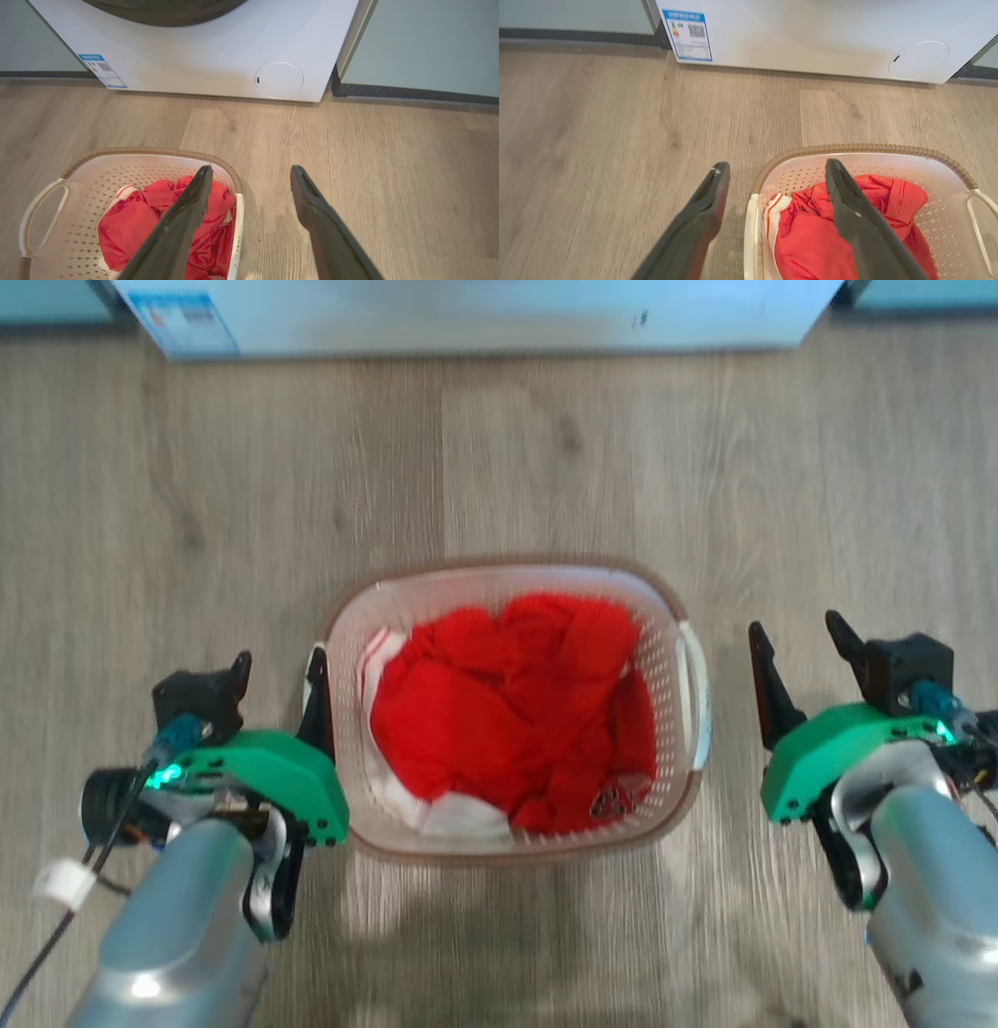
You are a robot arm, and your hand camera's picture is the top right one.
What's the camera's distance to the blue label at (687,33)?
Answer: 41.9 centimeters
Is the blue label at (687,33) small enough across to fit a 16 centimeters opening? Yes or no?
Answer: yes
